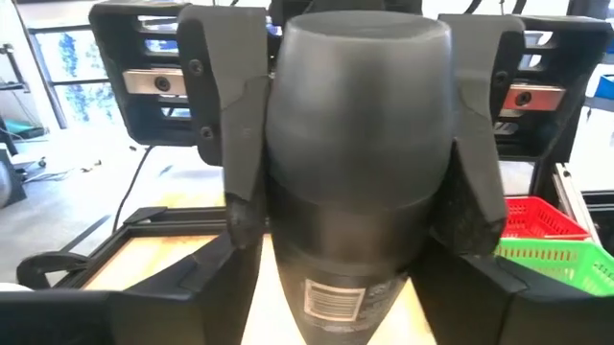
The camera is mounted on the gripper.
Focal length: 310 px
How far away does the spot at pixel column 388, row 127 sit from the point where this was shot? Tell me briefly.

0.060m, roughly.

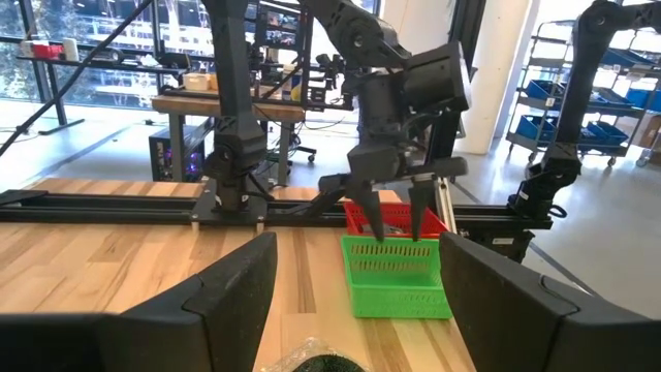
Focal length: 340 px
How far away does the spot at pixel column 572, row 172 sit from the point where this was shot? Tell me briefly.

0.625m, roughly.

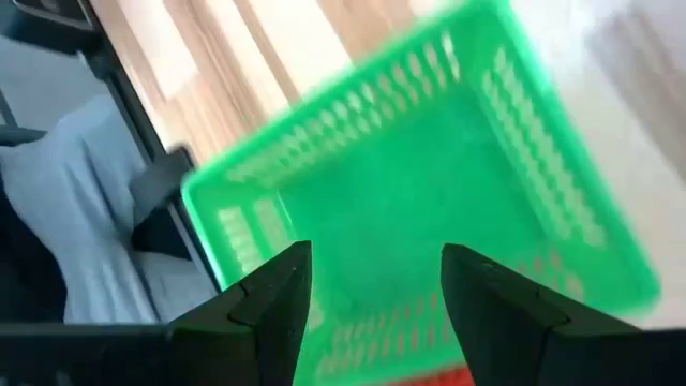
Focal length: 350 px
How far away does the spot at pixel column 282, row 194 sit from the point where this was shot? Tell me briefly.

0.207m, roughly.

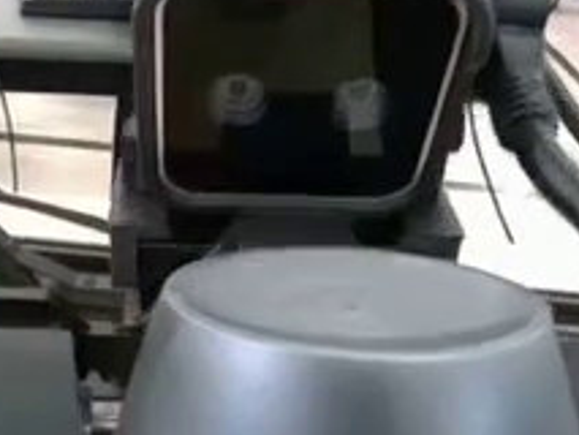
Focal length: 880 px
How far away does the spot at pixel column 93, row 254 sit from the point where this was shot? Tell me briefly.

0.651m, roughly.

